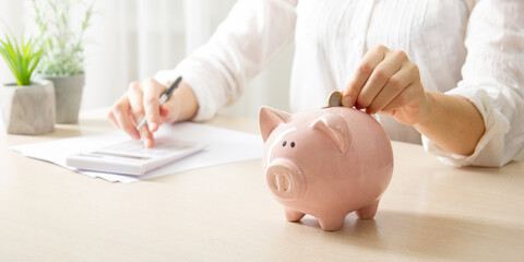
* **the pink piggy bank breadth:** 0.14 meters
* **the gray planter at (67, 96) range from camera:** 1.56 meters
* **range to the black pen:** 1.52 meters
* **distance between the black pen at (163, 98) and the pink piggy bank at (325, 163):** 0.55 meters
